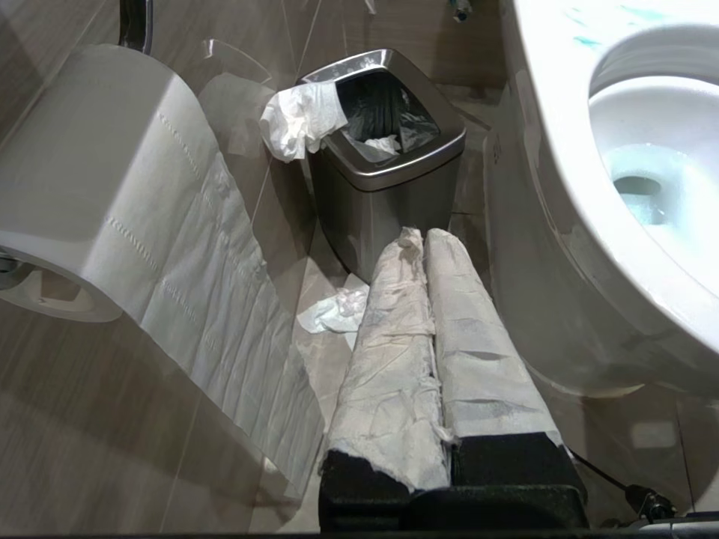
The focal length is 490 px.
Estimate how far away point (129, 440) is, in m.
0.358
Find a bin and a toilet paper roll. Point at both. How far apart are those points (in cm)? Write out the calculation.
Bin: pixel (383, 192), depth ≈ 60.1 cm
Toilet paper roll: pixel (102, 201), depth ≈ 17.3 cm
Gap across the image ≈ 13.1 cm
Depth gap = 60.1 - 17.3 = 42.8 cm
Straight-line distance = sqrt(gap across the image^2 + depth gap^2) = sqrt(13.1^2 + 42.8^2) = 44.8 cm
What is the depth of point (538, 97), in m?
0.473
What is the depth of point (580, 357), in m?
0.564
